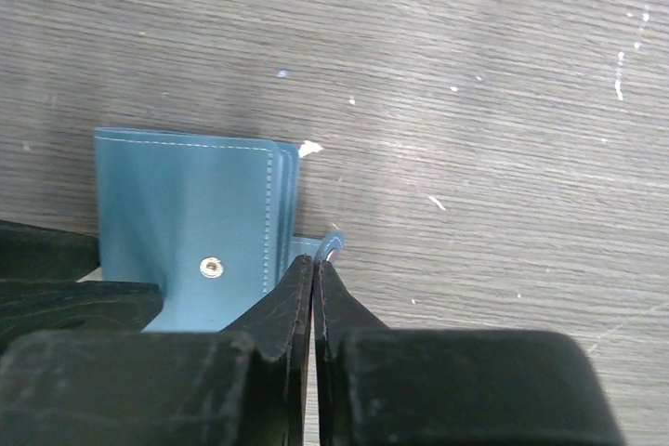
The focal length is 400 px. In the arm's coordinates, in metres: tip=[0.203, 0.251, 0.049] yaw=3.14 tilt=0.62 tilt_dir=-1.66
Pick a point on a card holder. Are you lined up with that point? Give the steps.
Card holder: pixel (198, 190)
Where the gripper would land if lowered straight down: (308, 239)
Offset right in the image ≈ -0.043 m
Offset up in the image ≈ 0.028 m
Image right, in the arm's axes = (cos(yaw), sin(yaw)) = (cos(3.14), sin(3.14)) = (-1.000, 0.002)
Image up, in the arm's axes = (-sin(yaw), cos(yaw)) = (-0.002, -1.000)
Move = offset right * image right + offset up * image up = -0.043 * (-1.000, 0.002) + 0.028 * (-0.002, -1.000) = (0.043, -0.028) m
Goal = tip + move = (0.203, 0.251) + (0.043, -0.028) = (0.246, 0.223) m
Length of the move = sqrt(0.043^2 + (-0.028)^2) = 0.051 m
Lined up (within 0.02 m)? 0.051 >= 0.02, so no
